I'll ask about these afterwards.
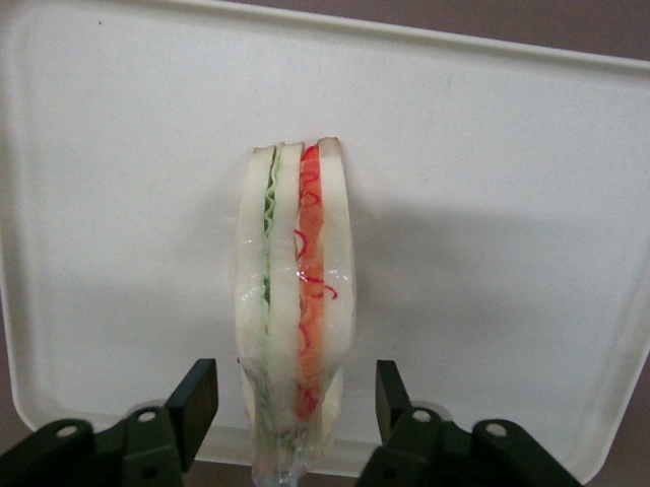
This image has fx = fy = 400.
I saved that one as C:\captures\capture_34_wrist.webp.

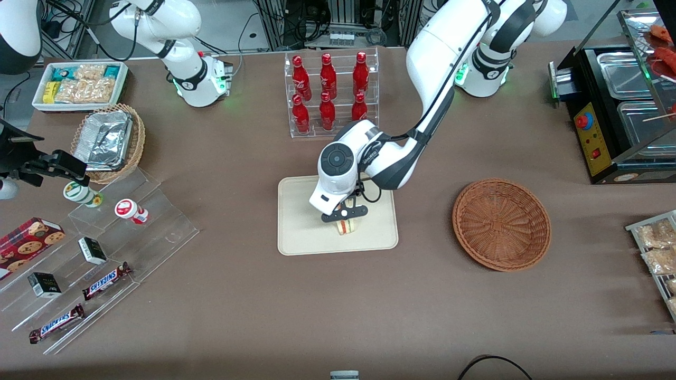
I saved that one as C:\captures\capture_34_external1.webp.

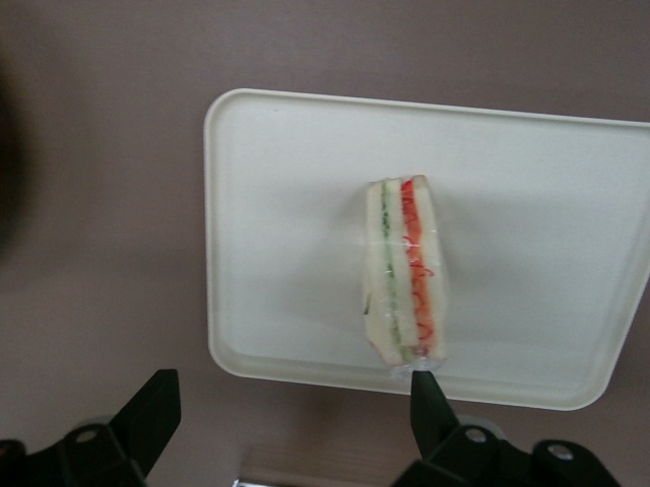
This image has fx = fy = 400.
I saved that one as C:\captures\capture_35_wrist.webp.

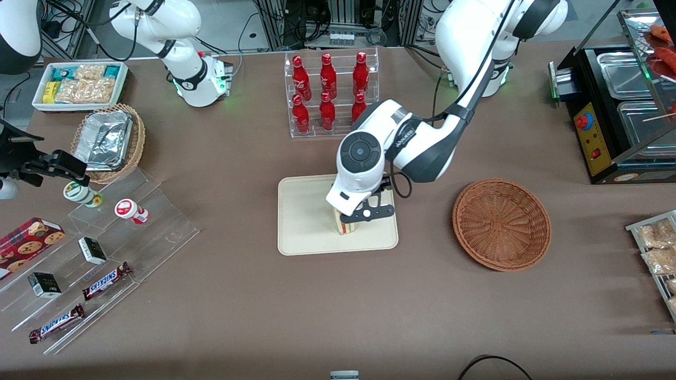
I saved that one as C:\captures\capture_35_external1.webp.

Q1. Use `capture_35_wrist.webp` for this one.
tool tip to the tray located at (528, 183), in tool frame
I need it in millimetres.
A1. Move the gripper 178 millimetres to the right, 79 millimetres up and 172 millimetres forward.

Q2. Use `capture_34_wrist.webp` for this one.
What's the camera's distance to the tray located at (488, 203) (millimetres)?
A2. That's 218 millimetres.

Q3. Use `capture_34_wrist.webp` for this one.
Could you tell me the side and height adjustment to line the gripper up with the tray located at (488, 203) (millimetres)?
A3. 101 millimetres to the right and 68 millimetres up to line up with the tray located at (488, 203).

